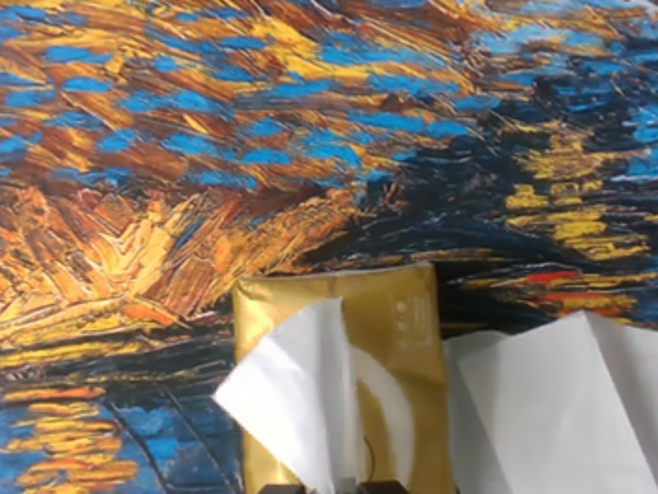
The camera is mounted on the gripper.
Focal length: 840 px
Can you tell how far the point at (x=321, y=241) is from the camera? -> 0.405 m
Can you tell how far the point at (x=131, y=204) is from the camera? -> 0.409 m
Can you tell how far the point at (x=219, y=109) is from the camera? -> 0.410 m
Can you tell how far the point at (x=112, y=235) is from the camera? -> 0.409 m
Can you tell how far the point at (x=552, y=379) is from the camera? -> 0.372 m
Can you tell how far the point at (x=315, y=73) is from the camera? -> 0.409 m
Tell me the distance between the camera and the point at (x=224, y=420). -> 0.401 m
